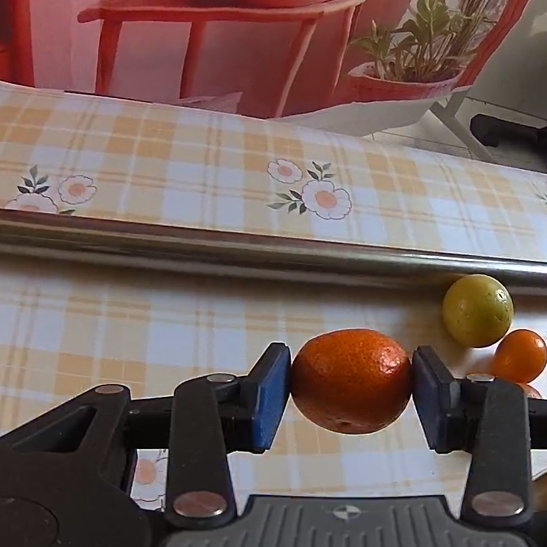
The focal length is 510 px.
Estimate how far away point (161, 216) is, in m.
0.314
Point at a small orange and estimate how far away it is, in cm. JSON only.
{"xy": [348, 377], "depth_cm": 13.4}
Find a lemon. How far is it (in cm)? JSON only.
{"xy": [476, 307], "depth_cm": 30.3}
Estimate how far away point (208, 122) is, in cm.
39.6
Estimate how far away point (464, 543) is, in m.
0.051
